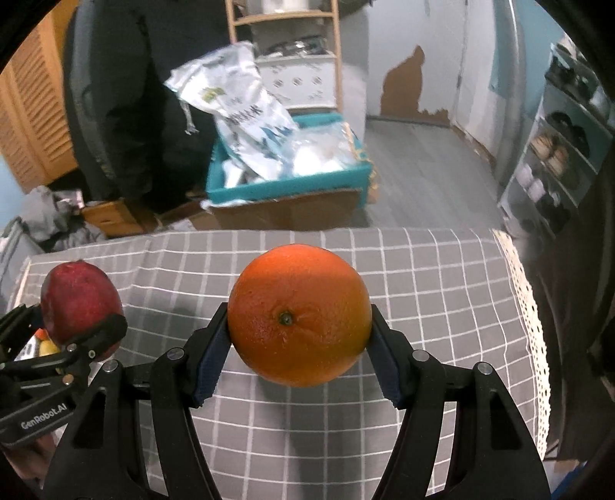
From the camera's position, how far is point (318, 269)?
9.6cm

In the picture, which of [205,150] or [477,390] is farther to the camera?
[205,150]

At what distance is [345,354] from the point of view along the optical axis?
0.292 feet

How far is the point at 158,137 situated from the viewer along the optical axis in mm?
516

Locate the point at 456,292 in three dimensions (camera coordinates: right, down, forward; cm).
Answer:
(21.6, 6.0, 26.8)

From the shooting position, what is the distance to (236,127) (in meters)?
0.449

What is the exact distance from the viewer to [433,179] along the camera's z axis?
3.203 feet

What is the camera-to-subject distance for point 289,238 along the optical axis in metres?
0.322

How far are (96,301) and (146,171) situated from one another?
1.802 feet

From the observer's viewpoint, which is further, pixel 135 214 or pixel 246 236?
pixel 135 214

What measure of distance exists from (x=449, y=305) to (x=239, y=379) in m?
0.280

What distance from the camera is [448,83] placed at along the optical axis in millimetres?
1069

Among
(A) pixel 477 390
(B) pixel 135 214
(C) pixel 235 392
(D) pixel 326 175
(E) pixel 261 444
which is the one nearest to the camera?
(A) pixel 477 390

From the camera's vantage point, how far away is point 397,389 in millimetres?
63

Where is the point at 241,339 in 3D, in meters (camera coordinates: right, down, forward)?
(-0.024, 0.038, 0.093)

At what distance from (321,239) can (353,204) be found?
257 mm

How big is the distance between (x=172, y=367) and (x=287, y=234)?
0.875 ft

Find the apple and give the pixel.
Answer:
[79,302]
